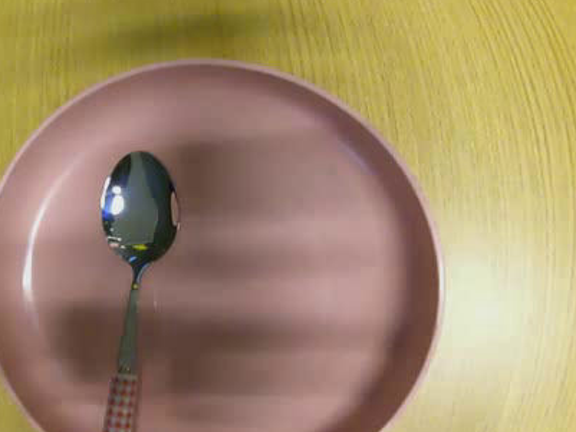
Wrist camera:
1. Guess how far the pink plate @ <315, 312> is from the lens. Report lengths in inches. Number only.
8.0
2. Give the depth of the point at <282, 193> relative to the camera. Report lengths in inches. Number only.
8.2
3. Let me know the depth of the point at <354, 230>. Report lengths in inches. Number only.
8.0
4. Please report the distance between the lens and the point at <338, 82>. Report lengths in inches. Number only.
8.7
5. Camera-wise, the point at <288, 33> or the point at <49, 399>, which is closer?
point at <49, 399>
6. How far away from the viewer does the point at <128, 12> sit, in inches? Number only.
9.2
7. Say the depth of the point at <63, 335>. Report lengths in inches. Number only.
8.1
